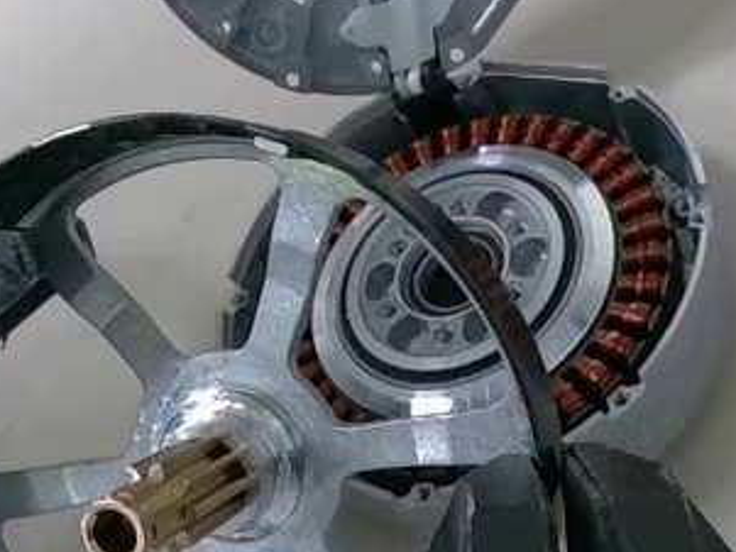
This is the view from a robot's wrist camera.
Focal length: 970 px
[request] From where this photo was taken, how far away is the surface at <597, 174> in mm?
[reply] 168 millimeters
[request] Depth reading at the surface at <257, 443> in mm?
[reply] 107 millimeters
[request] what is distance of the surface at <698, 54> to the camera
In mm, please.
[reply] 195 millimeters
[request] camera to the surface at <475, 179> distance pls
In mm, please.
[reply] 177 millimeters
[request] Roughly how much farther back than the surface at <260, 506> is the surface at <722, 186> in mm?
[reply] 69 millimeters
